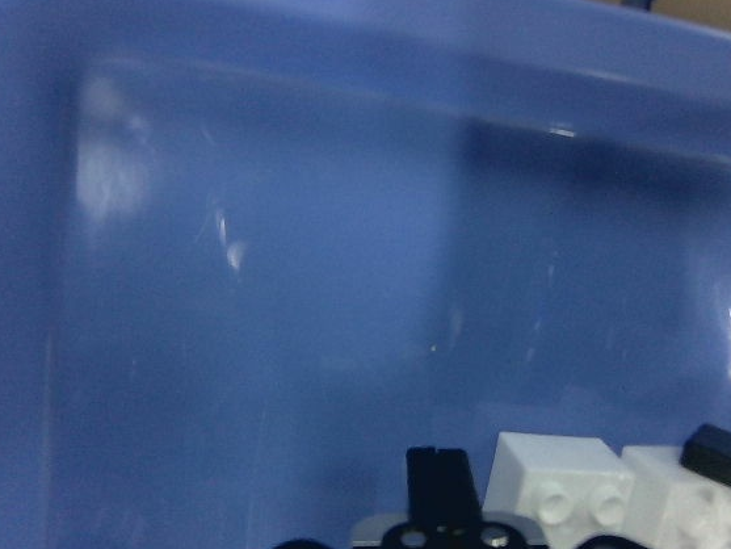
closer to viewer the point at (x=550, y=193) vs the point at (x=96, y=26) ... the point at (x=96, y=26)
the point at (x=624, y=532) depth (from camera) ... 16 cm
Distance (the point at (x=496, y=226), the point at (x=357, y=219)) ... 4 cm
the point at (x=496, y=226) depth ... 16 cm
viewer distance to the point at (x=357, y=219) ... 15 cm
